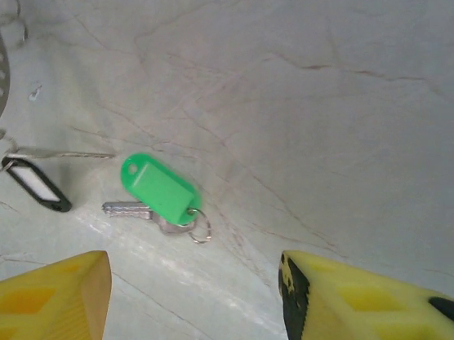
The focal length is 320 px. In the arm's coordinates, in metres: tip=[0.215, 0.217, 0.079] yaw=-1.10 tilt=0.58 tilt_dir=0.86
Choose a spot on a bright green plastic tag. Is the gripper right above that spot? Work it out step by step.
Bright green plastic tag: at (146, 178)
Going straight down, the gripper lands at: (227, 226)
Offset right in the image ≈ -0.041 m
Offset up in the image ≈ 0.024 m
Image right, in the arm's axes = (cos(yaw), sin(yaw)) = (cos(-1.10), sin(-1.10)) = (0.454, -0.891)
Image up, in the arm's axes = (-sin(yaw), cos(yaw)) = (0.891, 0.454)
Move = offset right × image right + offset up × image up = -0.041 × (0.454, -0.891) + 0.024 × (0.891, 0.454) = (0.003, 0.047) m
Goal = tip + move = (0.215, 0.217) + (0.003, 0.047) = (0.218, 0.264) m
Distance to move = √(0.003² + 0.047²) = 0.047 m
Lined up (within 0.02 m)? 0.047 ≥ 0.02, so no
